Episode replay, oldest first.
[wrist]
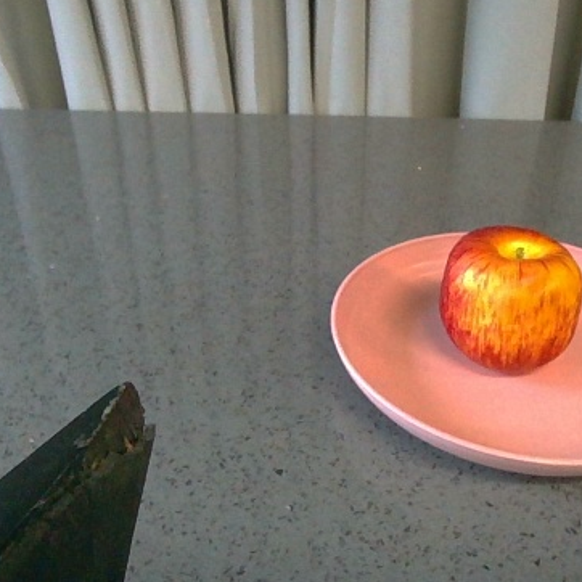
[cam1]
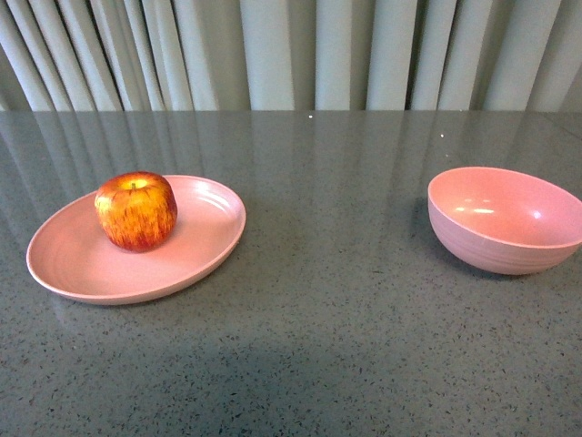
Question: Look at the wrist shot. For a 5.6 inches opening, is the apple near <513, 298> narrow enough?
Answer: Yes.

